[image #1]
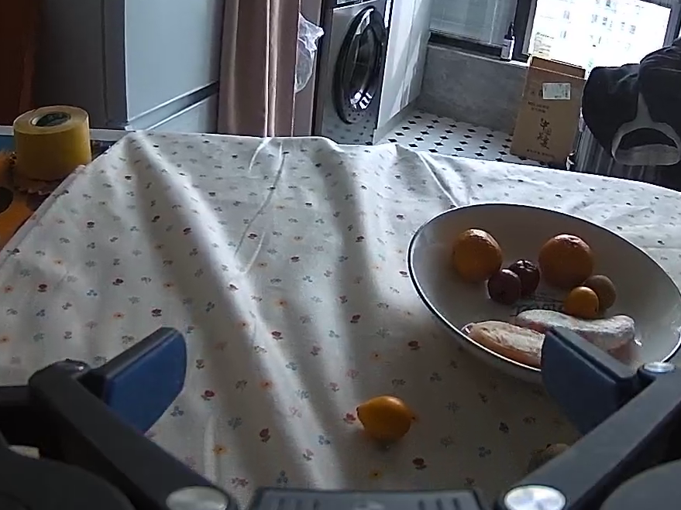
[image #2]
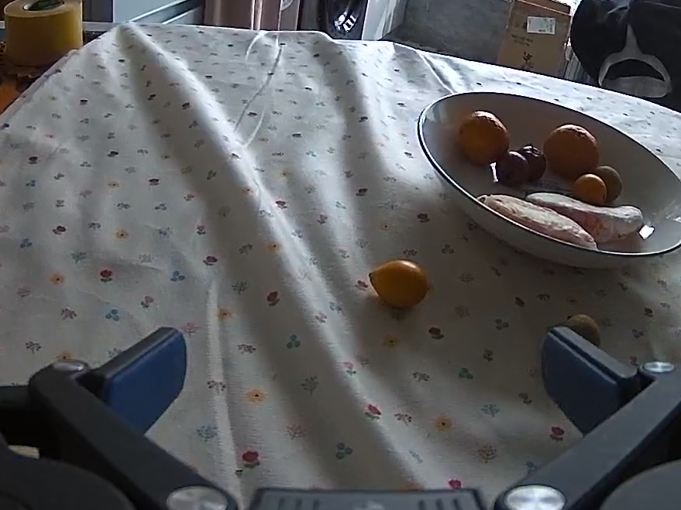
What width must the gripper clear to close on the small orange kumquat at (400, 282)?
28 mm.
